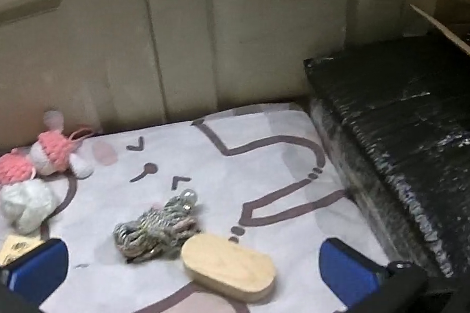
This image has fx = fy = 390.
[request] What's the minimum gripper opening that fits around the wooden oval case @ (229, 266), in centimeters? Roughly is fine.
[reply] 5 centimeters
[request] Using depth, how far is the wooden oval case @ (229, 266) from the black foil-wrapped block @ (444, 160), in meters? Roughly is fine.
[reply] 0.23 meters
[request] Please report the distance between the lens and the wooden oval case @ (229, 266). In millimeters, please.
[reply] 338 millimeters
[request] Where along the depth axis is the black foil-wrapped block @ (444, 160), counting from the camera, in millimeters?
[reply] 324 millimeters
